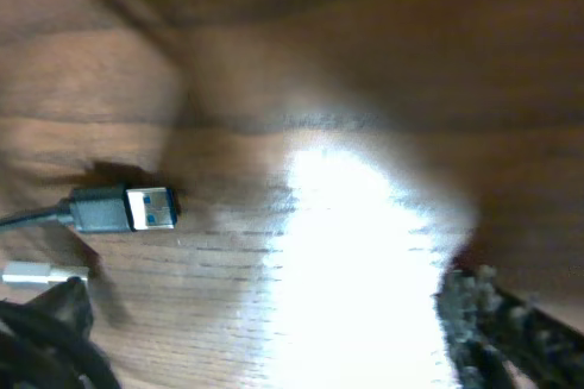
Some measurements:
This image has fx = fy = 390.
Aligning the claw with the USB plug at x=149, y=207 in the end effector's frame takes 0.033 meters to the left and 0.014 meters up.
Only counting the approach direction, the USB plug at x=149, y=207 is forward of the fingertip plane by 0.029 meters.
